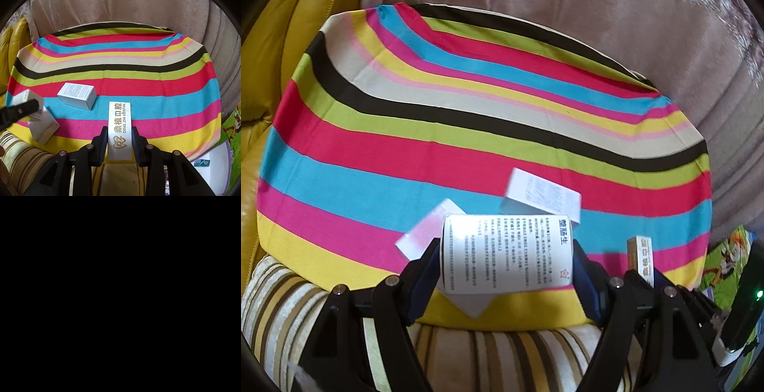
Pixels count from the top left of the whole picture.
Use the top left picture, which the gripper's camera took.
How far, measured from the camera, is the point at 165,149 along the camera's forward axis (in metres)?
0.15

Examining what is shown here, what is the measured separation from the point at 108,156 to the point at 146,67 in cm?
30.5

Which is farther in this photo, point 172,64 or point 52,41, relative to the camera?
point 52,41

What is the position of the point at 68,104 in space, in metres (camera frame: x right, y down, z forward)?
(-0.121, -0.001, 0.201)

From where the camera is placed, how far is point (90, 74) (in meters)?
0.28

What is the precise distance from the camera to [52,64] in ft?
1.11

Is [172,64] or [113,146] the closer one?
[113,146]

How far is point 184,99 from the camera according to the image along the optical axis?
21.0 centimetres

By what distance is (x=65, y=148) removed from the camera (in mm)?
147

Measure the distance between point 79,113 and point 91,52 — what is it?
1.089 ft

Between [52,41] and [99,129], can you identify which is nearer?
[99,129]

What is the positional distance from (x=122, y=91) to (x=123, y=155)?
162mm

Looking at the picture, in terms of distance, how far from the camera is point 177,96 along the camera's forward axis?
219 mm

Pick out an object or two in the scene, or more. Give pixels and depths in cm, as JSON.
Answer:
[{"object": "striped cloth", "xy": [166, 90], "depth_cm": 23.8}, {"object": "long white dental box", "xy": [119, 129], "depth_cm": 11.4}]

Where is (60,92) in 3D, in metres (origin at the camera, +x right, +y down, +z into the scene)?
(-0.135, -0.027, 0.183)

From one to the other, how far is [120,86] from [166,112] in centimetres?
13.2

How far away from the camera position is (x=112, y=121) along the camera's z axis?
119 millimetres

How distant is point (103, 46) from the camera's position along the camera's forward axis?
0.42m
